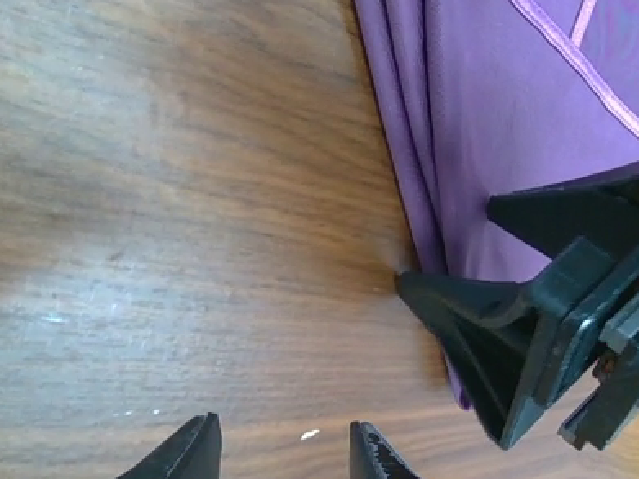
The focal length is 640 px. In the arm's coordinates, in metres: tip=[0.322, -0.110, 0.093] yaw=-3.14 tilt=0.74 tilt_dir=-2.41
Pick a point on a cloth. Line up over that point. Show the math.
Cloth: pixel (527, 49)
Where the gripper would land: (151, 323)
Offset right in the image ~ 0.171 m
Offset up in the image ~ 0.089 m
Image right, in the arm's axes = (cos(yaw), sin(yaw)) = (cos(-3.14), sin(-3.14)) = (-1.000, -0.002)
Image up, in the arm's axes = (-sin(yaw), cos(yaw)) = (0.002, -1.000)
Move = offset right * image right + offset up * image up = 0.171 * (-1.000, -0.002) + 0.089 * (0.002, -1.000) = (-0.171, -0.089) m
Goal = tip + move = (0.322, -0.110) + (-0.171, -0.089) = (0.151, -0.199) m
Length of the move = sqrt((-0.171)**2 + (-0.089)**2) = 0.193 m
Already lined up (within 0.02 m)? 0.193 >= 0.02, so no
